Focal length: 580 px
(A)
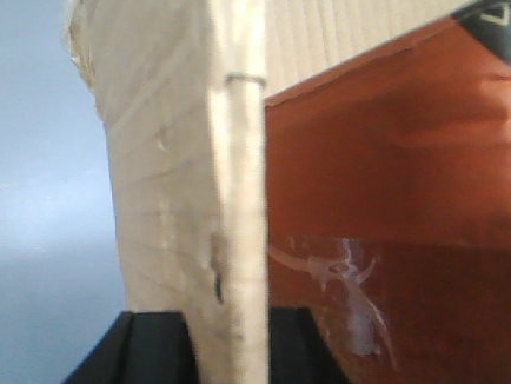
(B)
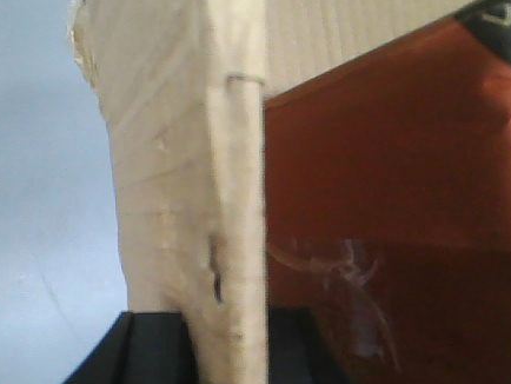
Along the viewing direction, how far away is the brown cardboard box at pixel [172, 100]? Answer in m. 0.105 m
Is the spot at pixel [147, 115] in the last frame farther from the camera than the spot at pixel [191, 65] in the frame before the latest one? yes
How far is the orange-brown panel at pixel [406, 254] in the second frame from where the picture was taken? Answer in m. 0.165 m
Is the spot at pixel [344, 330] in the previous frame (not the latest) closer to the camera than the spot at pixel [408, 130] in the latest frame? no
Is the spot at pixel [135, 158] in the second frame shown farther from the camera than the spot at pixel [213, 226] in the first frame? yes
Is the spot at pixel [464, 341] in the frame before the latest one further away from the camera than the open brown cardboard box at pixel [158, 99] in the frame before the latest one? yes
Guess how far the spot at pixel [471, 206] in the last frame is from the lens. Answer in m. 0.132 m
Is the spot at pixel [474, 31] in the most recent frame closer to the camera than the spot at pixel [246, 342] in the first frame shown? no
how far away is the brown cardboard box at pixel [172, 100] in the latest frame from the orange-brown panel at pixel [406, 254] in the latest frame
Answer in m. 0.089 m
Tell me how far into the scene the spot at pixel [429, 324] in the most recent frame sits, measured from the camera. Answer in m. 0.164 m
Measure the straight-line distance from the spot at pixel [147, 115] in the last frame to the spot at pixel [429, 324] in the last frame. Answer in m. 0.096 m
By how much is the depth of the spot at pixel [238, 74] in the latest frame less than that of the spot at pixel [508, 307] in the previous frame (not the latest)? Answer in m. 0.048 m
